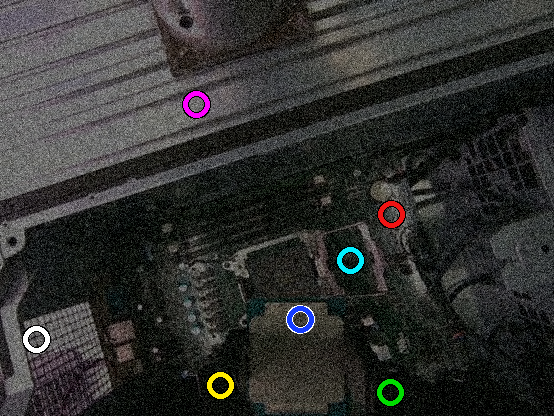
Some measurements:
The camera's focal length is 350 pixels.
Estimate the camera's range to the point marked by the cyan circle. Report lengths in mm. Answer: 326 mm
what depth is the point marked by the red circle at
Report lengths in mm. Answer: 329 mm
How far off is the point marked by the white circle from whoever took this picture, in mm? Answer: 225 mm
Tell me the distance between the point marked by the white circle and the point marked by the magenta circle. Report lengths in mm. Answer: 254 mm
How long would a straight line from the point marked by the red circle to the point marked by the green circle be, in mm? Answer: 247 mm
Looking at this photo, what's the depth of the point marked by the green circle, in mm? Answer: 100 mm
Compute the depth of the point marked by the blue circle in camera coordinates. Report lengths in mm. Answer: 157 mm
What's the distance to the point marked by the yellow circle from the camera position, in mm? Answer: 103 mm
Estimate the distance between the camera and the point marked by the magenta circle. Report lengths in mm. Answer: 365 mm
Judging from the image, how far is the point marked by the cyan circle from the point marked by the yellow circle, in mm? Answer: 240 mm
